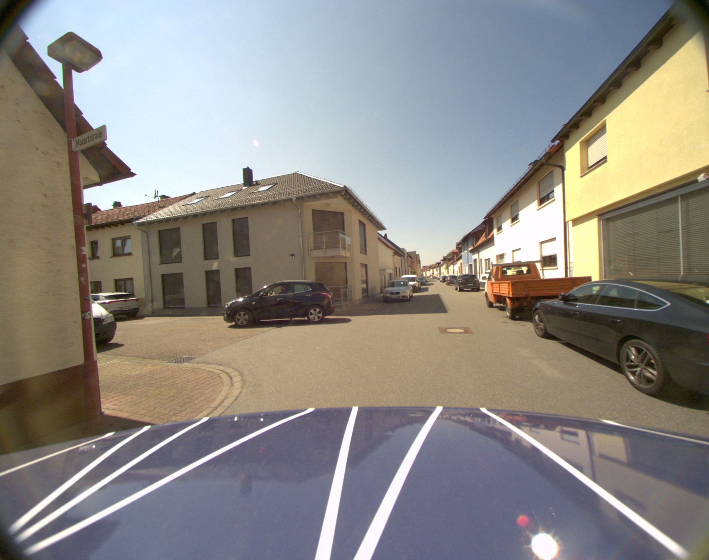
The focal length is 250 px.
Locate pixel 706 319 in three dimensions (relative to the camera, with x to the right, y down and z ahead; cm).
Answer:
(390, 41, 277)

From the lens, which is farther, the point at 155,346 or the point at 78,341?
the point at 155,346

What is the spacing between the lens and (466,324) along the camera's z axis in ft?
27.0

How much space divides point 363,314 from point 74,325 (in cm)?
1001

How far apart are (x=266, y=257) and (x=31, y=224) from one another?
1110 cm

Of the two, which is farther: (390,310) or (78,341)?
(390,310)

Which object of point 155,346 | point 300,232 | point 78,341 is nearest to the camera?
point 78,341

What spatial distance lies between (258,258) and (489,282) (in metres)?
11.8

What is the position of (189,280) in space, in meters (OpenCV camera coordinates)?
(-10.29, -0.13, 15.42)

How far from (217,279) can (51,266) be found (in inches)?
512

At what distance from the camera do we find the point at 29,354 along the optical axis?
2.73 m

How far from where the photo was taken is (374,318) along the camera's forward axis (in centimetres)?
1054

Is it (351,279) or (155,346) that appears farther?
(351,279)

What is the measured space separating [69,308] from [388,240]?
162 ft

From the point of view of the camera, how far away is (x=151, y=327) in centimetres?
1100

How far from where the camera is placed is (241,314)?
8867mm

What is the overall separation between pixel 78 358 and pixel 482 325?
29.8 ft

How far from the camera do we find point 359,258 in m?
15.7

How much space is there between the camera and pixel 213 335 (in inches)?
330

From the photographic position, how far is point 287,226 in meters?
13.3

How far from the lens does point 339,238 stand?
1257cm

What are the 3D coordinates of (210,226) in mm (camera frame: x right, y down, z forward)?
(-8687, -3351, 14894)

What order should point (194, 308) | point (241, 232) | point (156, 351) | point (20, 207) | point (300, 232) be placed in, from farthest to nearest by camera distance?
point (194, 308) → point (241, 232) → point (300, 232) → point (156, 351) → point (20, 207)
